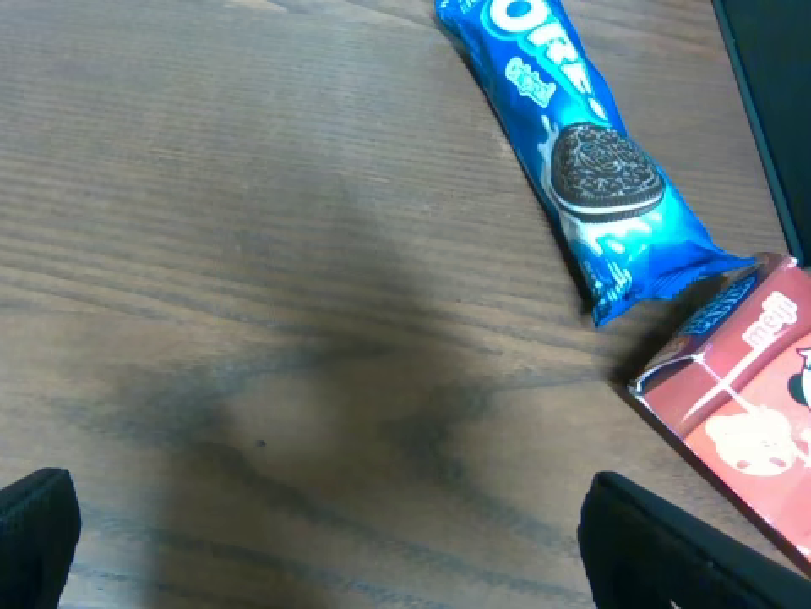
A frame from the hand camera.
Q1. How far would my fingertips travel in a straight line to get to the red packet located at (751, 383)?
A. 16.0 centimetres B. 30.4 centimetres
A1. A

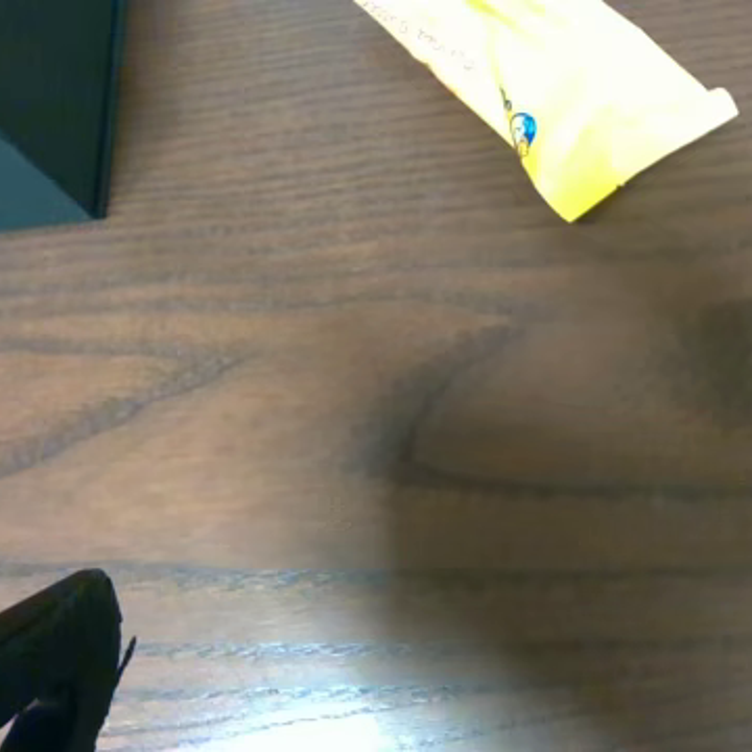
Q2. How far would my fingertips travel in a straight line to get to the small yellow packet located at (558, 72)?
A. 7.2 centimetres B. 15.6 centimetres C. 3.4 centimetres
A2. B

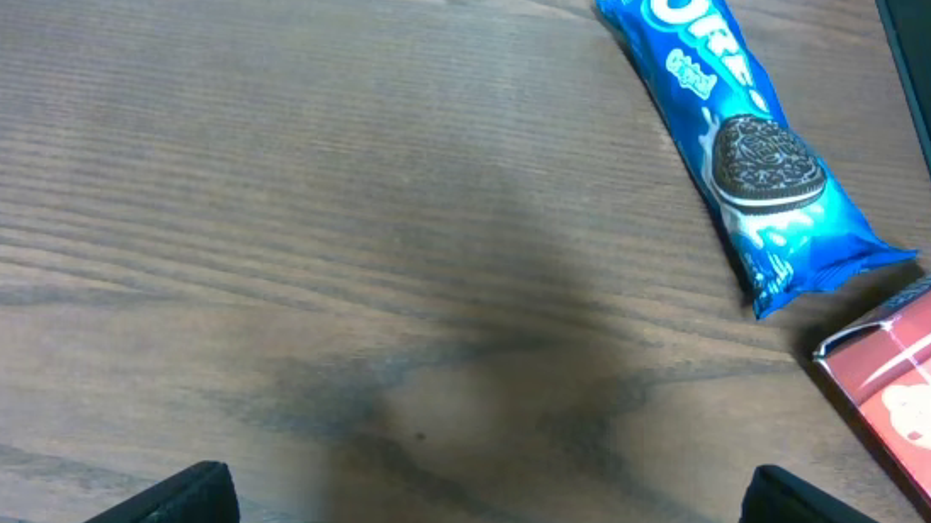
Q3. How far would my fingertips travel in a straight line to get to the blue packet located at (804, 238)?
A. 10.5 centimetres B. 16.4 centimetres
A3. B

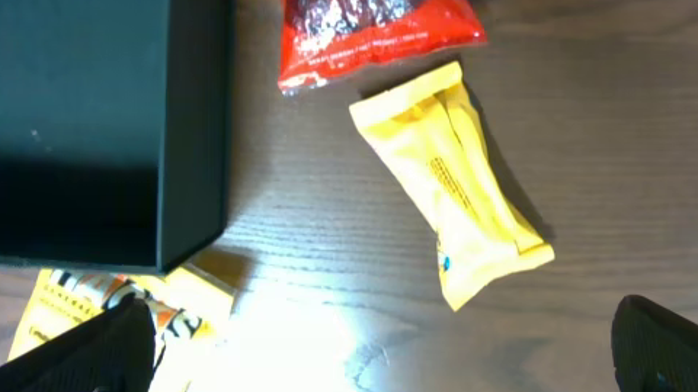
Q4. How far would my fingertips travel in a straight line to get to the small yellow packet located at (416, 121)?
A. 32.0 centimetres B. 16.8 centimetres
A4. B

